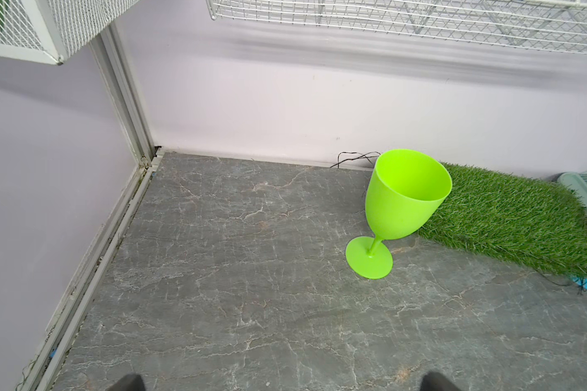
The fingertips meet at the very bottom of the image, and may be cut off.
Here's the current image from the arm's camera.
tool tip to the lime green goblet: 26 cm
